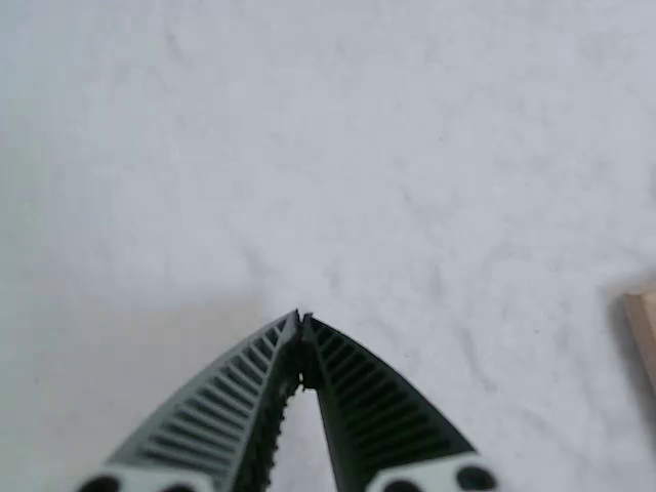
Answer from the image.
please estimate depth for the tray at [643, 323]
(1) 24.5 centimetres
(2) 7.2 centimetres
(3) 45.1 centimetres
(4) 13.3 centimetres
4
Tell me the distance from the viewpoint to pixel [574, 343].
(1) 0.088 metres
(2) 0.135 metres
2
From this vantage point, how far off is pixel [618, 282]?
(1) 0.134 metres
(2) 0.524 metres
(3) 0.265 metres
1
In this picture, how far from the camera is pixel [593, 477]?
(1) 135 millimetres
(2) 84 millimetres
1
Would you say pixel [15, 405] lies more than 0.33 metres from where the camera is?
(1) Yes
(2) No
2
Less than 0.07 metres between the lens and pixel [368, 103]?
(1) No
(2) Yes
1
